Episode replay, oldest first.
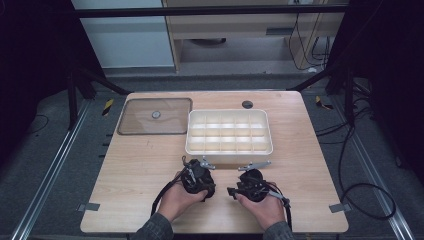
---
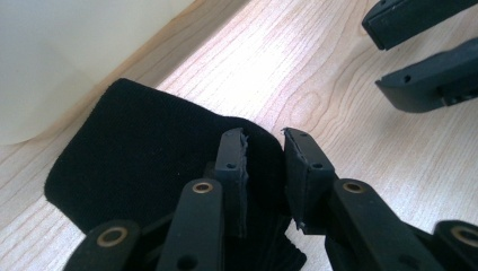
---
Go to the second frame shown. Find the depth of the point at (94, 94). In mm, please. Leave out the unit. 132
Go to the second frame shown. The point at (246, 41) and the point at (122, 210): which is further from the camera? point at (246, 41)
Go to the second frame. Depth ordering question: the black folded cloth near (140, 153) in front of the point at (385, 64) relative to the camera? yes
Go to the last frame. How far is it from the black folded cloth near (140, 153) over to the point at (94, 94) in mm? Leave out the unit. 57
